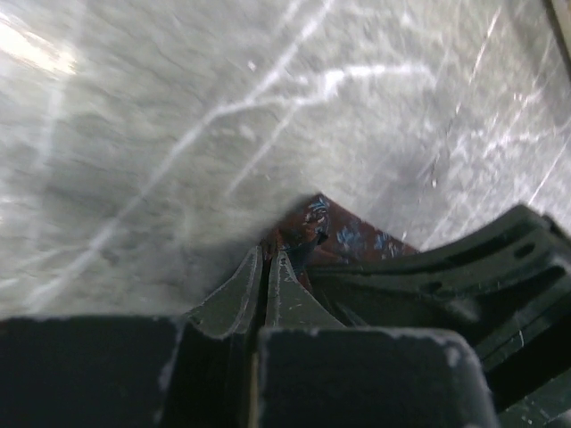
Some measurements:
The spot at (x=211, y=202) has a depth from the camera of 15.9cm.
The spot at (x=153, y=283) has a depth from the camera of 15.2cm.
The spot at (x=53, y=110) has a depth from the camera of 11.8cm.
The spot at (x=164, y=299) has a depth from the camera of 15.7cm.
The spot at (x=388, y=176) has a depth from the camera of 22.3cm.
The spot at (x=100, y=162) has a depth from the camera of 13.0cm.
